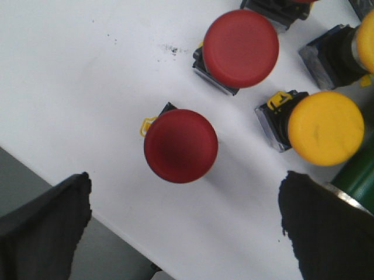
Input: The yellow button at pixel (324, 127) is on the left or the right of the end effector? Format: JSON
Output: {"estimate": "right"}
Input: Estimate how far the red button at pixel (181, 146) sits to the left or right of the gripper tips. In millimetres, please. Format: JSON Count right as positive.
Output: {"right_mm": -2}
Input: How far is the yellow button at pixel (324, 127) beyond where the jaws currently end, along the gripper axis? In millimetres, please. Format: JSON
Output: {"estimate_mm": 40}
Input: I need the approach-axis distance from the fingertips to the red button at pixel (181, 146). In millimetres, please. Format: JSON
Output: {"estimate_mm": 37}
